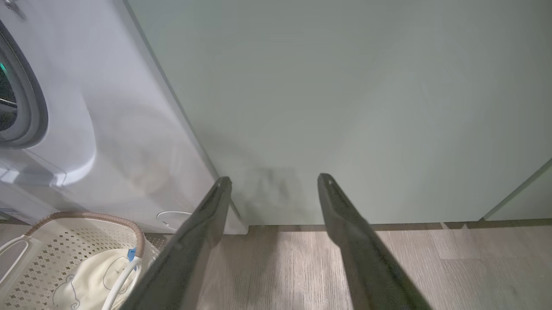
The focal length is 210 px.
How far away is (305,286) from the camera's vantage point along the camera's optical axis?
0.392 m

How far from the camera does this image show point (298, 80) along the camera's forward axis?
172mm

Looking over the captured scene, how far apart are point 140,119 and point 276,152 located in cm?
14.4

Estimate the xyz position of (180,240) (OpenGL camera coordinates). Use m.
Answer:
(-0.030, -0.027, -0.068)

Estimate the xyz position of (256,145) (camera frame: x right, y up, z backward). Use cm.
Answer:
(-2.0, 1.1, -23.1)

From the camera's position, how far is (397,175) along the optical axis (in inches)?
10.28

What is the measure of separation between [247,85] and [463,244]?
519 mm

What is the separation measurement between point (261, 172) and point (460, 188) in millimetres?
271

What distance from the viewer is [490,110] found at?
7.22 inches

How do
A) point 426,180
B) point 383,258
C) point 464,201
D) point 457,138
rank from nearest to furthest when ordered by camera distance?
point 383,258 → point 457,138 → point 426,180 → point 464,201

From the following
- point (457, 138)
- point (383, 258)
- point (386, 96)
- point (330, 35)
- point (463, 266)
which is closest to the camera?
point (383, 258)

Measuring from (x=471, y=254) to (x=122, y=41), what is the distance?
0.617 metres

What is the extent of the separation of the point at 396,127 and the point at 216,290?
0.422 metres

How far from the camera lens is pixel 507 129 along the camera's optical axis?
0.651 feet

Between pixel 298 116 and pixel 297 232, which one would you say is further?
pixel 297 232

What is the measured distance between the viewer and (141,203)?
355 millimetres

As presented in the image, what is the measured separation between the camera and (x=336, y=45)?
0.493 feet

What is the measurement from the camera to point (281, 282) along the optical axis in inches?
15.78

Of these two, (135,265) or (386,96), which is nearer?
(386,96)

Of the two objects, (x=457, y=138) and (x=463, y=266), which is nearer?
(x=457, y=138)

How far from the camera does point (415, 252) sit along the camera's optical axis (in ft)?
1.347

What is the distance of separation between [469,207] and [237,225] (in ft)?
1.281

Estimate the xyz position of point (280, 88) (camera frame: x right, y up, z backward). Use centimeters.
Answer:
(0.5, 5.7, -17.7)
